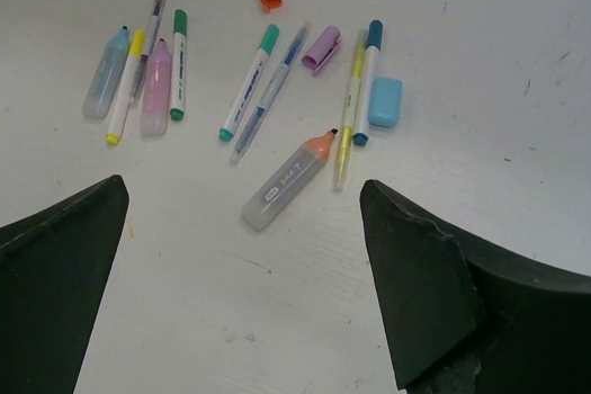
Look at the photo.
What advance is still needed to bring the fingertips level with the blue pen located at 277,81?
Still 20.9 cm.
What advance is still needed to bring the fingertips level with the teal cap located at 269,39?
Still 25.5 cm.
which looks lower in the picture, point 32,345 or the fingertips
In the picture, point 32,345 appears lower than the fingertips.
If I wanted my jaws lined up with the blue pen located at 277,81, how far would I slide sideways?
Just about 1.9 cm right.
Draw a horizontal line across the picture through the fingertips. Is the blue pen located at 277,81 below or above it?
The blue pen located at 277,81 appears above the fingertips in the picture.
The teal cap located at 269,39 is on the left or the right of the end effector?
My answer: right.
